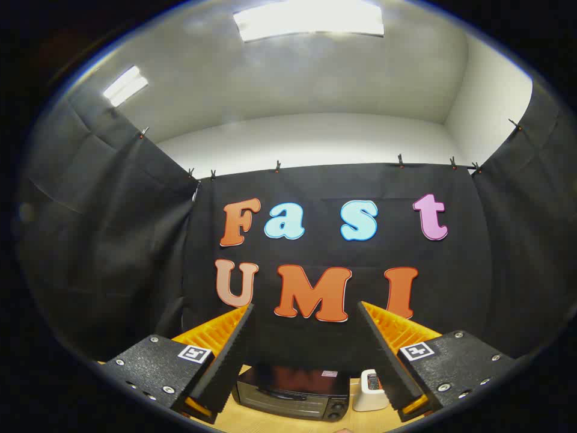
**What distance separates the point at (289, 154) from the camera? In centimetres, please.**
190.1 centimetres

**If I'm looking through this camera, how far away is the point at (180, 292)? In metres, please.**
0.948 metres

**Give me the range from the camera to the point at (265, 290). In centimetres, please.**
85.0 centimetres

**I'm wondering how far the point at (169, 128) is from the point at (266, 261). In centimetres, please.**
279.0 centimetres

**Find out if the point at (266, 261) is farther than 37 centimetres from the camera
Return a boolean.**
true

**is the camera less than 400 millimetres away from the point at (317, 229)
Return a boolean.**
false

